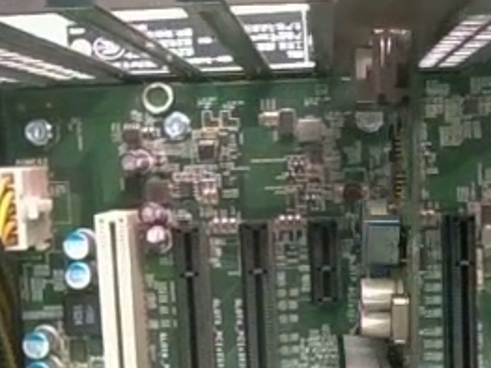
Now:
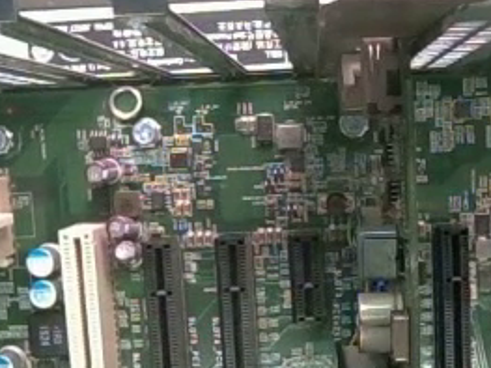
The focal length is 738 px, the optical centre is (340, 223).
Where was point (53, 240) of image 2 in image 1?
[88, 225]
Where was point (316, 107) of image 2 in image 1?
[334, 103]
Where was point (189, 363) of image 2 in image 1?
[213, 342]
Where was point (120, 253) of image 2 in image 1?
[151, 237]
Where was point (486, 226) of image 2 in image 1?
out of view
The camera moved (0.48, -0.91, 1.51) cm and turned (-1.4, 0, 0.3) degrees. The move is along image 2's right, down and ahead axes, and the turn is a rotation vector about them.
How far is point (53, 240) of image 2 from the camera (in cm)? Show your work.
Same point in image 1: (88, 225)
Lens distortion: small
Without the rotation = (88, 225) rotated by (1.4, 0, -0.3) degrees = (88, 208)
Shift in x = 88 - 53 = 35 px
Pixels from centre = 88 - 340 = -252 px
Depth = (focal length · move right - pixels from centre · move ahead) / shift = (738 · 0.48 - (-252) · 1.51) / 35 = (354.24 - (-380.52)) / 35 = 734.76 / 35 = 21.0 cm
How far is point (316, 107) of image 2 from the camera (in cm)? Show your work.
Same point in image 1: (334, 103)
Lens distortion: small
Without the rotation = (334, 103) rotated by (1.4, 0, -0.3) degrees = (333, 84)
Shift in y = 84 - 107 = -23 px
Pixels from centre = 84 - 223 = -139 px
Depth = (focal length · move down - pixels from centre · move ahead) / shift = (738 · (-0.91) - (-139) · 1.51) / (-23) = (-671.58 - (-209.89)) / (-23) = -461.69 / (-23) = 20.1 cm
